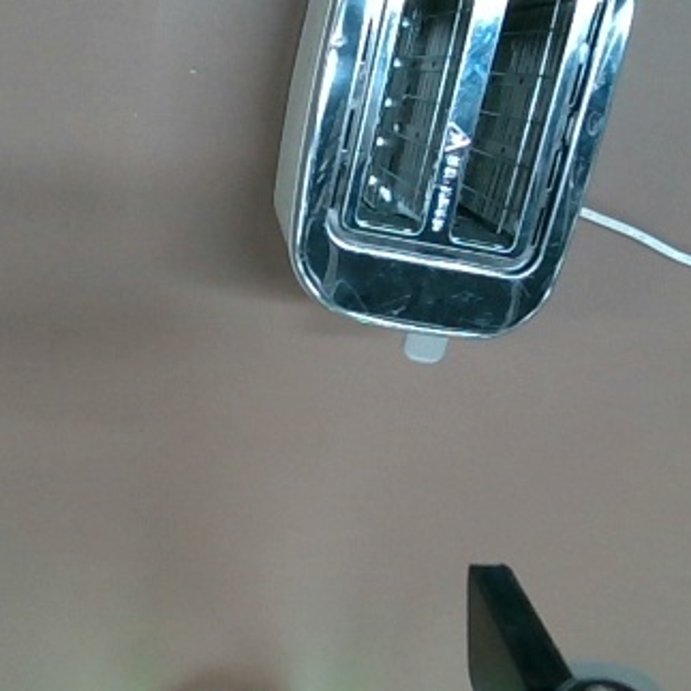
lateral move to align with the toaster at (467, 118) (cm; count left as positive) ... -11
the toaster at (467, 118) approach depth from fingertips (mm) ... 282
